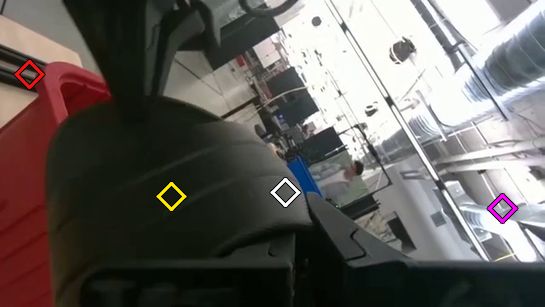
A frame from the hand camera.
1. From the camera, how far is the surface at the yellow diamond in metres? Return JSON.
{"answer_m": 0.08}
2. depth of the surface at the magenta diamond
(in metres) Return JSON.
{"answer_m": 3.17}
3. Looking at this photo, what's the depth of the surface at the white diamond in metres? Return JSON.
{"answer_m": 0.09}
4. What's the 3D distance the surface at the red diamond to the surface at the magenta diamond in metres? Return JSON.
{"answer_m": 4.17}
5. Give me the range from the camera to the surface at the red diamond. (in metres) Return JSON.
{"answer_m": 0.53}
